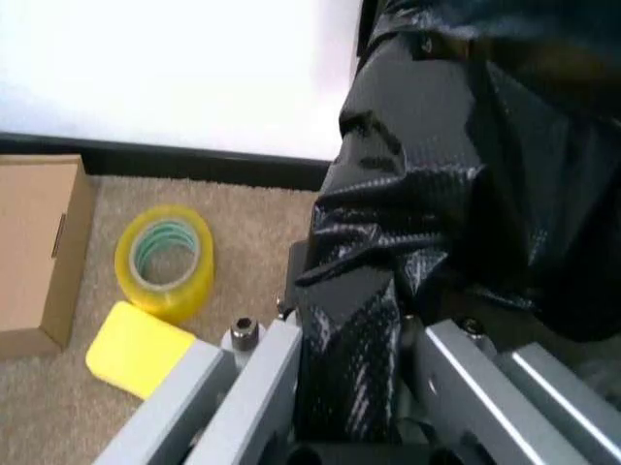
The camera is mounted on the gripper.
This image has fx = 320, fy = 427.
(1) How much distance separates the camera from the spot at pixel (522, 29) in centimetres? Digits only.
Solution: 9.2
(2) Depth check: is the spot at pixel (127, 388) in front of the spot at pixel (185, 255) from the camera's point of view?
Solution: yes
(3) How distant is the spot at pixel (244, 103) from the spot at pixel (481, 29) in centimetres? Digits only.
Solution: 44.3
